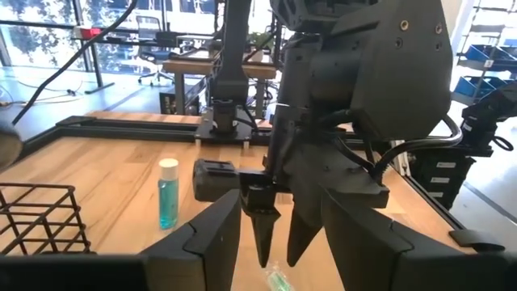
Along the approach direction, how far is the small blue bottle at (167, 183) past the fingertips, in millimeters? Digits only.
186
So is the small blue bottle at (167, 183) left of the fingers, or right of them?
left
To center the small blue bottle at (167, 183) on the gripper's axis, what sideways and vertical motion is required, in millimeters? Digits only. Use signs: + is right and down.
-123, 92
